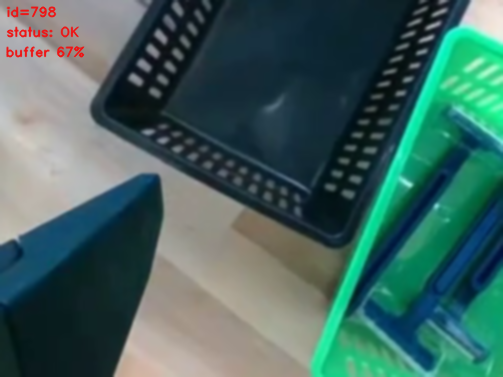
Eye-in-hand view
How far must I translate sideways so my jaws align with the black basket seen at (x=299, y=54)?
Left 1.1 centimeters

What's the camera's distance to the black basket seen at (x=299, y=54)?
25.4 centimeters

